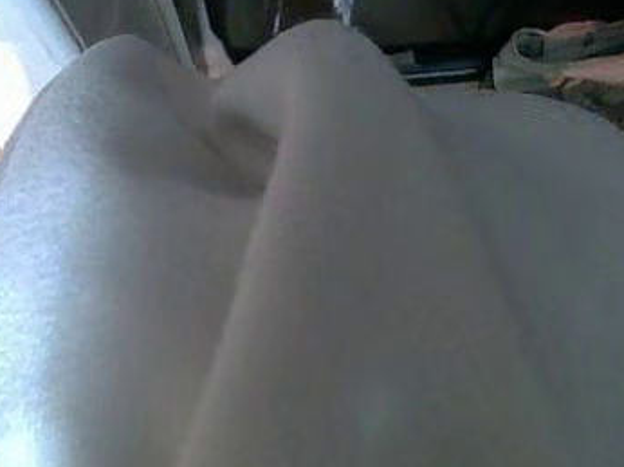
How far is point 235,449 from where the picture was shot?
2.74 inches

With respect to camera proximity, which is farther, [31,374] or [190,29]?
[190,29]

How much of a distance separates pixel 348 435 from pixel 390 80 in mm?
38

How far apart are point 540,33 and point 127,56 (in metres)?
0.632

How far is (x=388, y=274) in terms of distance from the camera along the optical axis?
74mm

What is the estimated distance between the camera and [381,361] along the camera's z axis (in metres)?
0.073

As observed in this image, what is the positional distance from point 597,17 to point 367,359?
2.221 feet

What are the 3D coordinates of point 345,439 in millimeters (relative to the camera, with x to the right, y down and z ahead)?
(3, 20, 71)

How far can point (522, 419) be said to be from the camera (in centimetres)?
7.3

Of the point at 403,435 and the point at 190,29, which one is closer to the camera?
the point at 403,435

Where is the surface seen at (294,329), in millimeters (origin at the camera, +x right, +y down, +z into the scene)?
(-2, 10, 72)

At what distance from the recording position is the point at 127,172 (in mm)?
75

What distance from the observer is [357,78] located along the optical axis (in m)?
0.079

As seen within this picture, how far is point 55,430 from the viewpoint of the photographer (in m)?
0.071

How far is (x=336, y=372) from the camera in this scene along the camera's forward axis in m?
0.072

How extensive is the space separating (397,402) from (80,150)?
41 millimetres

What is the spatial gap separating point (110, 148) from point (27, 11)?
239 mm

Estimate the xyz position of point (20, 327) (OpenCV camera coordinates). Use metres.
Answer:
(-0.030, 0.010, 0.072)

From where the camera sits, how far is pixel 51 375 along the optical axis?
0.232ft
